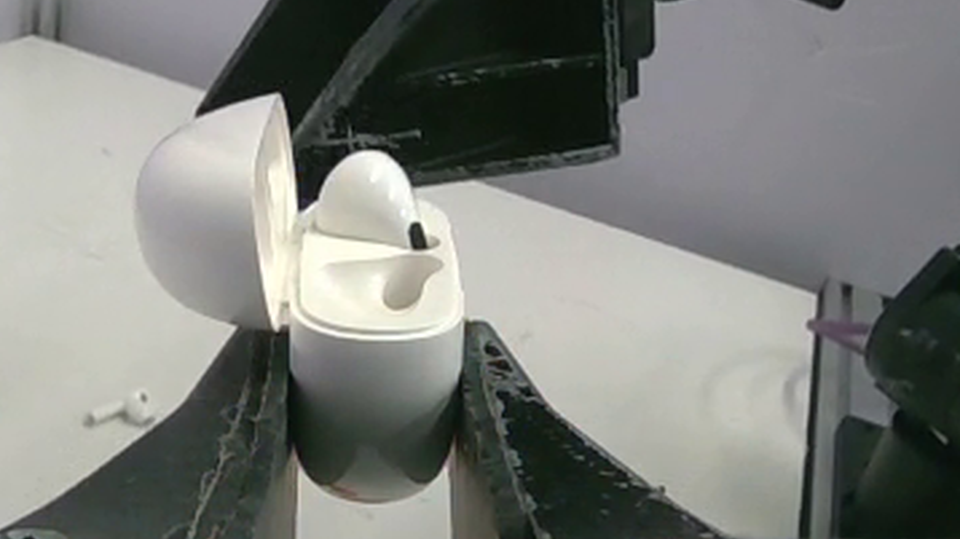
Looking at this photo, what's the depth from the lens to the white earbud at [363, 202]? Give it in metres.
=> 0.134 m
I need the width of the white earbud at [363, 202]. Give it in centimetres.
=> 1.2 cm
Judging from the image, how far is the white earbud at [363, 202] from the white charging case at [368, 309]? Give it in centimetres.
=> 2.0 cm
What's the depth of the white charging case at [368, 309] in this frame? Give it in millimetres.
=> 118 mm
